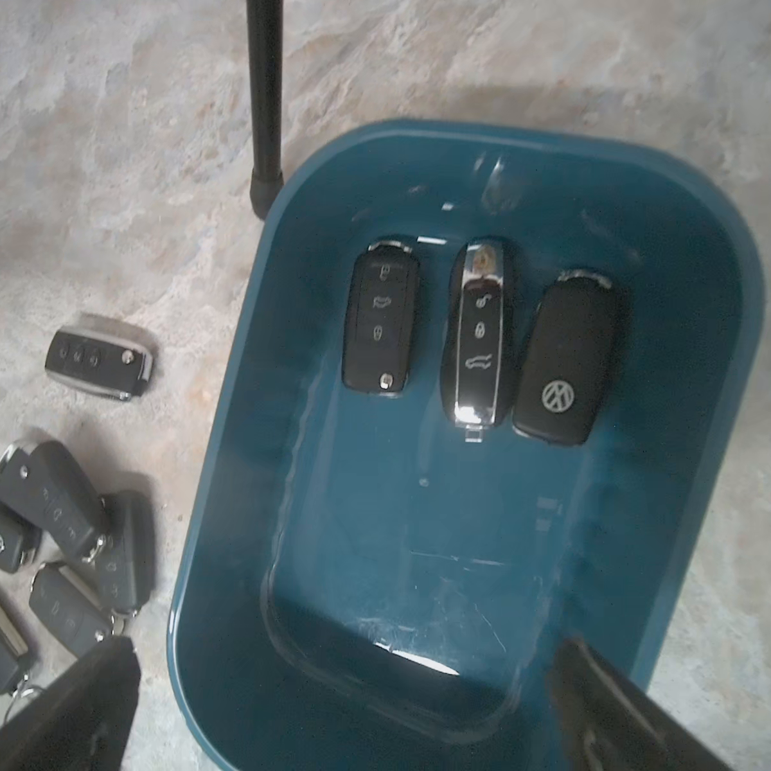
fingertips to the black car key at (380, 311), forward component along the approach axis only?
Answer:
Roughly 14.0 cm ahead of the tips.
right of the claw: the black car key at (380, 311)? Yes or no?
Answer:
yes
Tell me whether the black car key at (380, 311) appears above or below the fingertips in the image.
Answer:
The black car key at (380, 311) appears above the fingertips in the image.
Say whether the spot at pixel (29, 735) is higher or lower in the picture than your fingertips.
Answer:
In the picture, the spot at pixel (29, 735) appears lower than the fingertips.
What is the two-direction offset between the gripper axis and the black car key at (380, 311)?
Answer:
It's 1.7 cm right and 3.2 cm up.
